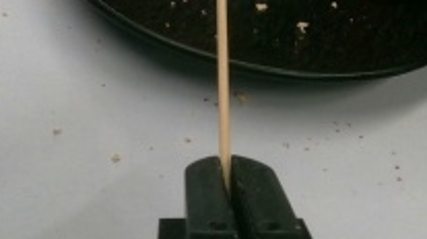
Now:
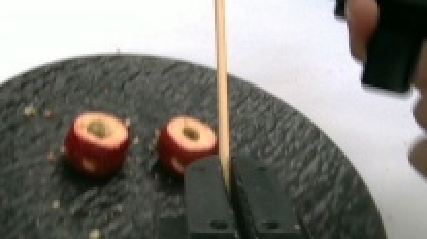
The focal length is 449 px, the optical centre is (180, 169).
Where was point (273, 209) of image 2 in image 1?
on the gripper
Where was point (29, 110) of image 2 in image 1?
out of view
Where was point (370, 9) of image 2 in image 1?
out of view
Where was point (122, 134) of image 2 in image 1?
out of view
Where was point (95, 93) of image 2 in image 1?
out of view
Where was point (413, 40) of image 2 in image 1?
out of view
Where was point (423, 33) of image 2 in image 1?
out of view
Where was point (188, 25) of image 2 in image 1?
out of view
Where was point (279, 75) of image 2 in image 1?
out of view
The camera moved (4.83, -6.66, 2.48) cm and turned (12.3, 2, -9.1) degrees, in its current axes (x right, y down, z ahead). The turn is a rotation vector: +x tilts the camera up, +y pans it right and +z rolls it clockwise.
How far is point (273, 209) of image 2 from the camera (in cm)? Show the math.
In image 1: it moves with the camera, so can't triangulate
Estimated depth ≈ 8.2 cm
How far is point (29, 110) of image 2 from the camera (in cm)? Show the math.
In image 1: out of view, so can't triangulate
Estimated depth ≈ 22.7 cm
